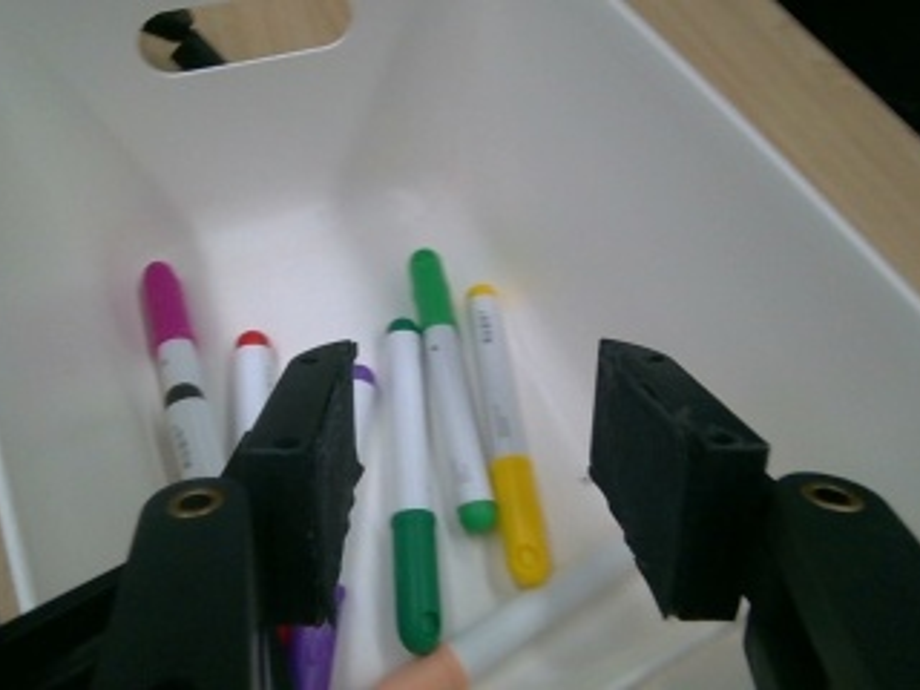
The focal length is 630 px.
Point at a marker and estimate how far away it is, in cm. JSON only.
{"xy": [521, 516], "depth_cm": 22.9}
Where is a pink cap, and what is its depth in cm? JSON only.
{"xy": [168, 323], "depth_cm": 25.9}
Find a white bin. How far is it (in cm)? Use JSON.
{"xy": [504, 133], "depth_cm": 26.6}
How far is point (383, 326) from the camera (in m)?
0.290
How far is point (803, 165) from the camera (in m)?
0.392
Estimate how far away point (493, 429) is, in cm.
25.2
